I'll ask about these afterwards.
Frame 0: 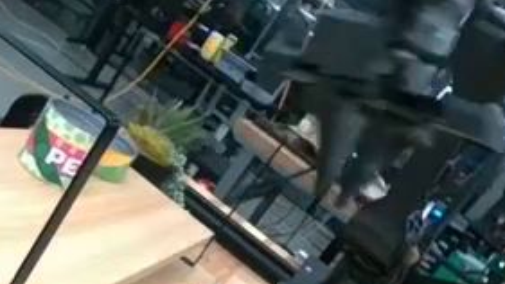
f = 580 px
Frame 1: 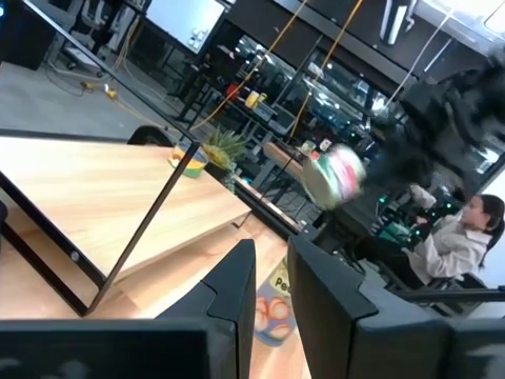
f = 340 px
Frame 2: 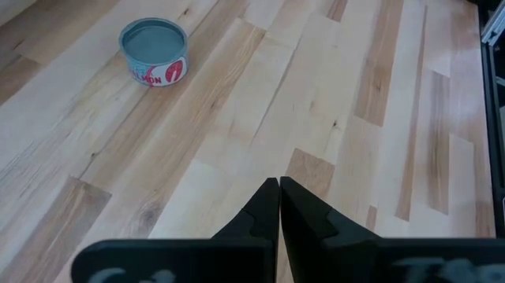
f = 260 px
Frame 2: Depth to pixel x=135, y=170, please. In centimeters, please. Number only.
23.4
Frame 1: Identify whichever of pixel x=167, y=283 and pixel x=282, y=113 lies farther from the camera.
pixel x=282, y=113
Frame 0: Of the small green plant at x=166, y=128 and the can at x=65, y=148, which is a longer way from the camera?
small green plant
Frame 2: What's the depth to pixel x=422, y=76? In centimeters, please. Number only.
36.0
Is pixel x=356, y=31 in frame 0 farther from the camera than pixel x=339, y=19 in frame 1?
nope
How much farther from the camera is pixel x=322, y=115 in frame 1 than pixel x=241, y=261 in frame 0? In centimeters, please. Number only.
311.2
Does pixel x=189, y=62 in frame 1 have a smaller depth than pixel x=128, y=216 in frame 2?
nope
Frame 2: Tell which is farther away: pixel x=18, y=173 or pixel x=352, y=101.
pixel x=352, y=101
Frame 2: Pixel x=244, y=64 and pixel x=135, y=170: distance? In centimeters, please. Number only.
17.3
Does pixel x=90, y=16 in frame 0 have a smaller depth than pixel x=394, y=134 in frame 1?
nope
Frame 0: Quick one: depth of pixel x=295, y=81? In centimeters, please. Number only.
42.1
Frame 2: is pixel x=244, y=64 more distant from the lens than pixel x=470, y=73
nope
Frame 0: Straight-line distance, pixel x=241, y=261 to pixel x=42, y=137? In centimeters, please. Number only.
35.9
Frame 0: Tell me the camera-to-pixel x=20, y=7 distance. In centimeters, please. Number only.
399.3
